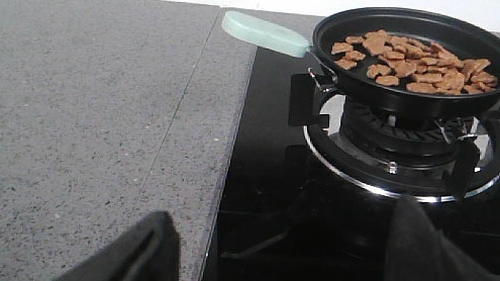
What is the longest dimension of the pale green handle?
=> Roughly 0.064 m.
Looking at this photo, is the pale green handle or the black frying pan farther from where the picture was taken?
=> the black frying pan
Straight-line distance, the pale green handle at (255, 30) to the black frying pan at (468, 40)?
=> approx 0.216 m
